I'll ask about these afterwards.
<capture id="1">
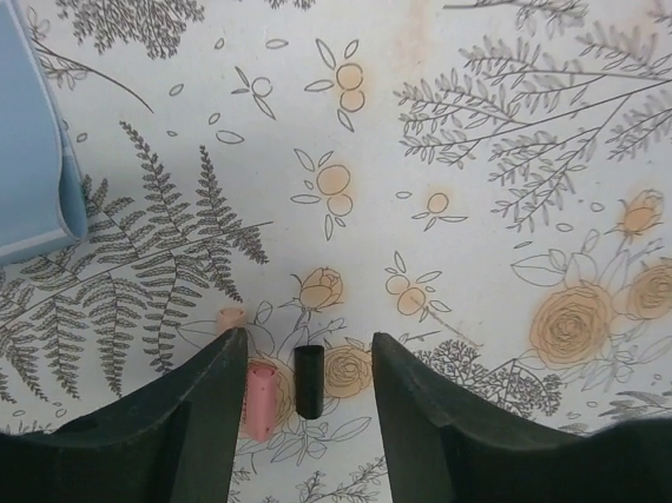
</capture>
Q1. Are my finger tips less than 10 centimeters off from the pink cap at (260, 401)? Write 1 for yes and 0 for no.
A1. 1

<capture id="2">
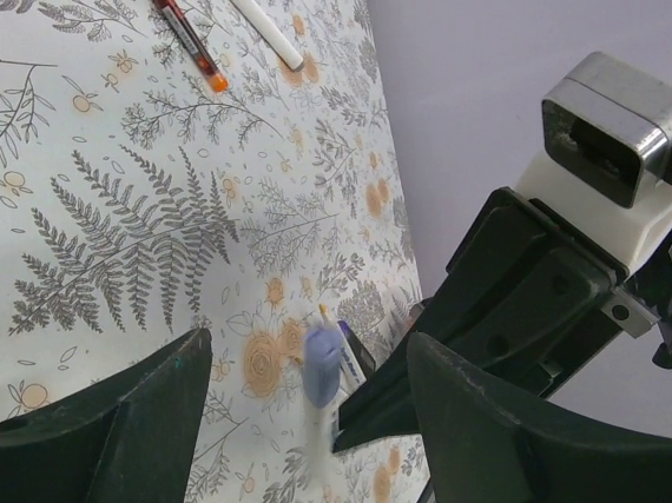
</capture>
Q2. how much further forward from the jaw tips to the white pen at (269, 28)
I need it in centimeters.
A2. 31.5 centimeters

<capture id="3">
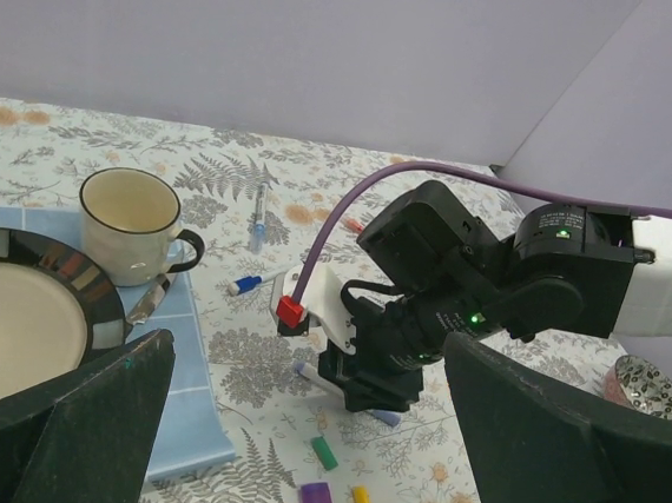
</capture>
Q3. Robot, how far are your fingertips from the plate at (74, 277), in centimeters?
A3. 35.9 centimeters

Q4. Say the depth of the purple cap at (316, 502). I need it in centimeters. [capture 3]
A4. 39.3 centimeters

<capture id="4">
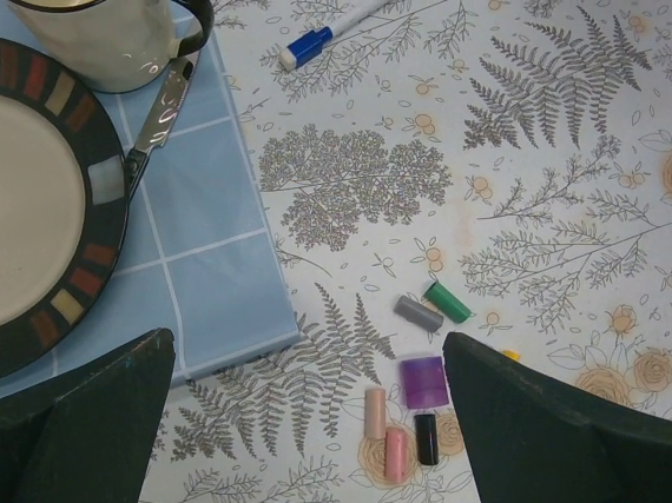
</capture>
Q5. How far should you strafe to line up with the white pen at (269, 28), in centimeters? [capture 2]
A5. left by 3.6 centimeters

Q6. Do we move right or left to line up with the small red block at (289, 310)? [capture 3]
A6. left

